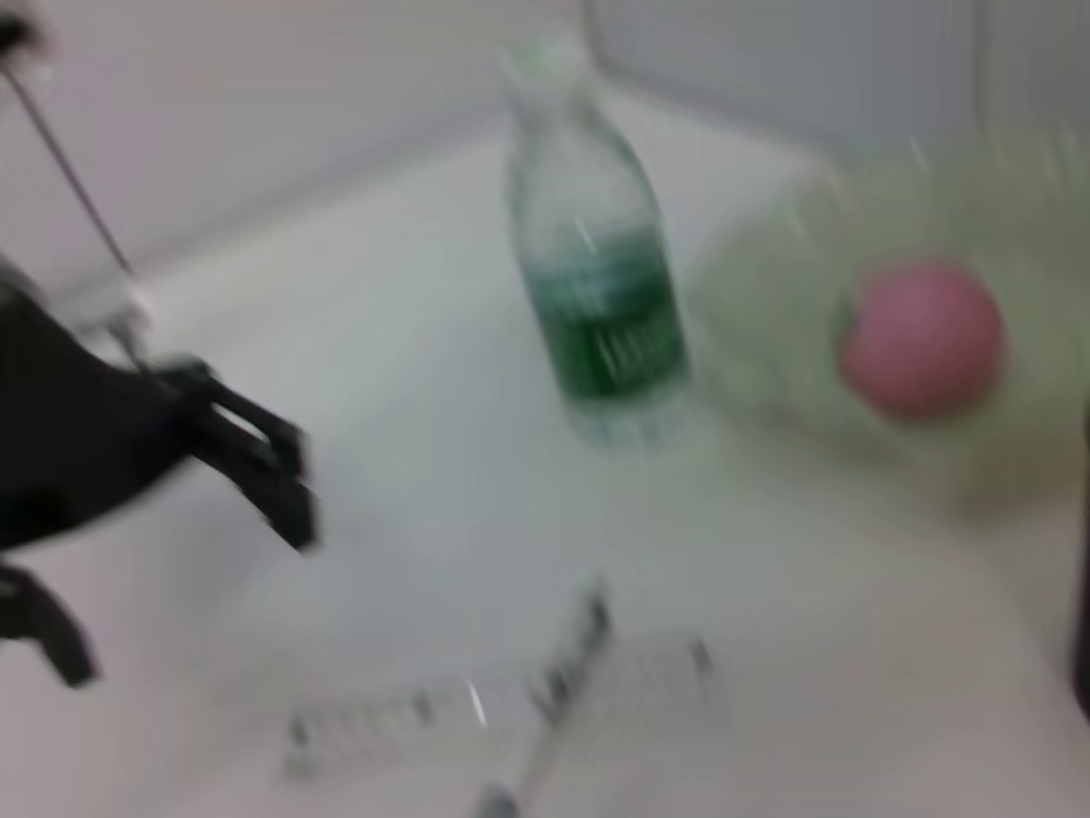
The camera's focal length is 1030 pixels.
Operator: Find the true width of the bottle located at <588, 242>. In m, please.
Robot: I'd say 0.059 metres.
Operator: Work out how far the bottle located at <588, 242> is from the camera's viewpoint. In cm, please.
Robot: It's roughly 39.3 centimetres from the lens.
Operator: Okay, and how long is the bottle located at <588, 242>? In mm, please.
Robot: Maybe 171 millimetres.
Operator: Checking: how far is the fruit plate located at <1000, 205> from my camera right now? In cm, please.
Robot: It's about 47.8 centimetres away.
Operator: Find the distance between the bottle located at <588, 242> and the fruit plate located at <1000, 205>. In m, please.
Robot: Close to 0.212 metres.
